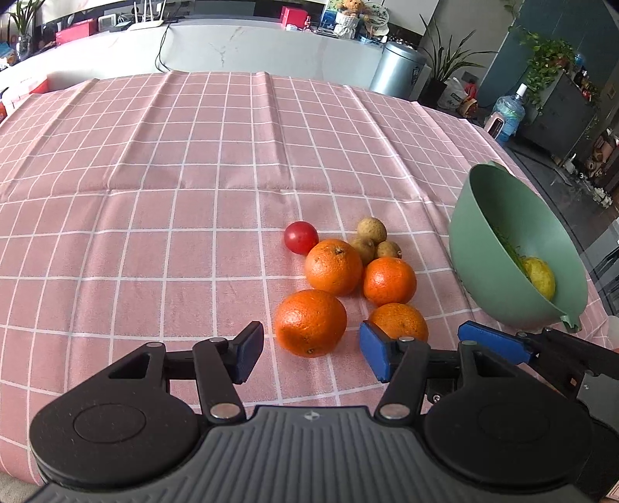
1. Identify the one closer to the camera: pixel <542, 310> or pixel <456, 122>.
pixel <542, 310>
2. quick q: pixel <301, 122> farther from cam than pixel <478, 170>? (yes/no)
yes
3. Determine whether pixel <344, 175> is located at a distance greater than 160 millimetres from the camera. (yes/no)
yes
